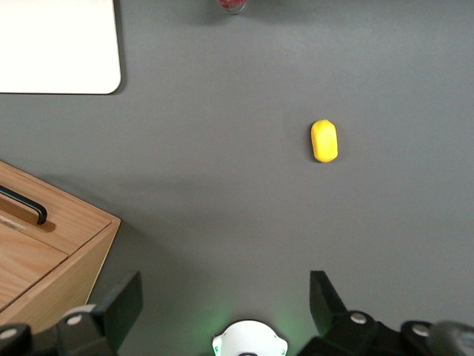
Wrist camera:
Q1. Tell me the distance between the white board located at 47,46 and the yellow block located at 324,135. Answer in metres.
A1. 0.556 meters

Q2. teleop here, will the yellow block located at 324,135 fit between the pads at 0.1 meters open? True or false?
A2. True

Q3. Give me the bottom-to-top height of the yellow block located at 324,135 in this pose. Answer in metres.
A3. 0.044 meters

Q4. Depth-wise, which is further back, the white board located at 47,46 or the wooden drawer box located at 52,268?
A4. The white board

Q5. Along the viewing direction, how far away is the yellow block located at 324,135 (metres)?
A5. 0.527 meters

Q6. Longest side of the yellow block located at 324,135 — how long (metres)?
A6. 0.080 meters

